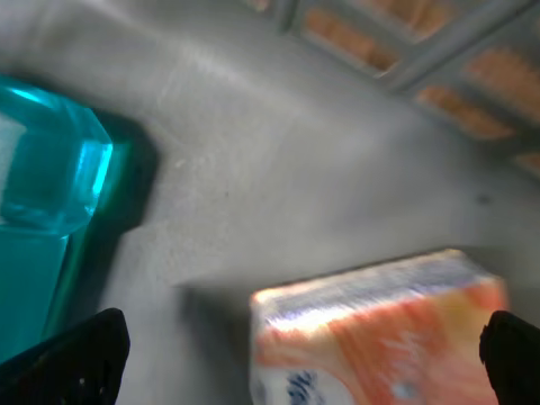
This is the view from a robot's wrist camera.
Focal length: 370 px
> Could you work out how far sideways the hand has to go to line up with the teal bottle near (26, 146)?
From here, 6.2 cm to the left.
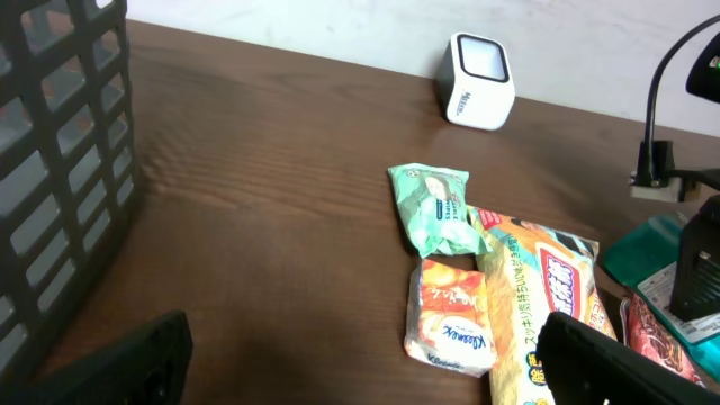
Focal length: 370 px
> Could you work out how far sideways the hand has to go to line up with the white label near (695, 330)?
From here, 26.0 cm to the right.
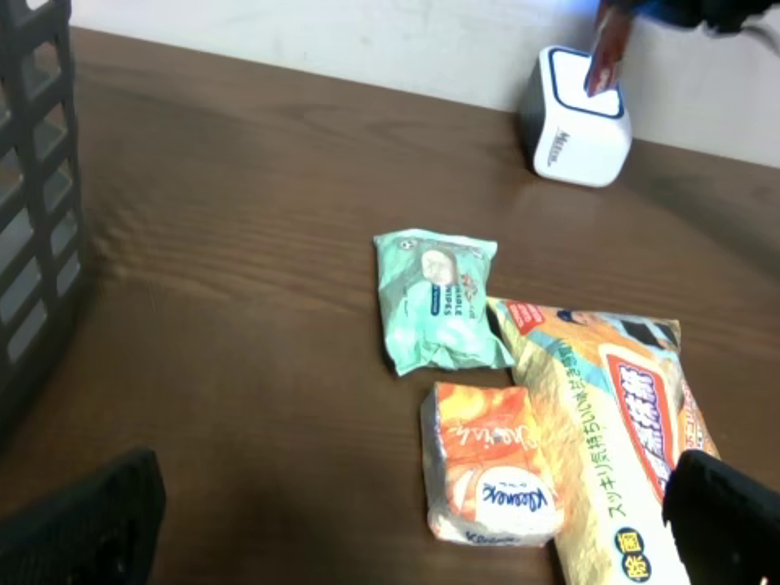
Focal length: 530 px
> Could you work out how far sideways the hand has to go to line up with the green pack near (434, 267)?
From here, 1.4 cm to the right.
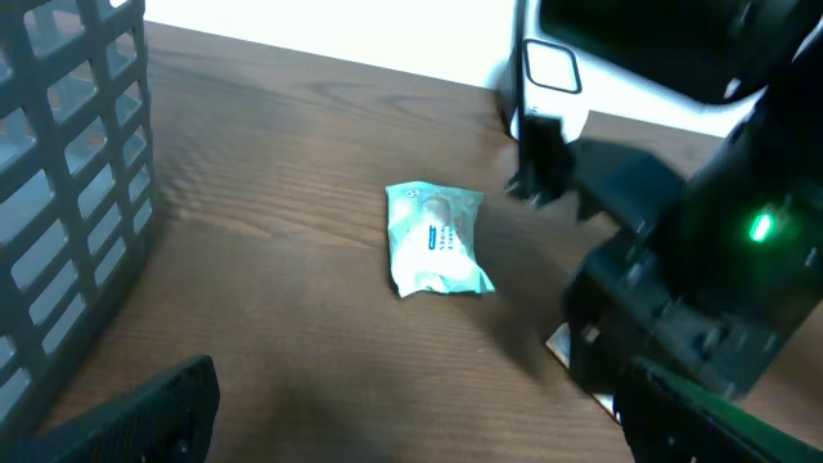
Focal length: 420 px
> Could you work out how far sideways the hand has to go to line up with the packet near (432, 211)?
From here, 1.4 cm to the right.
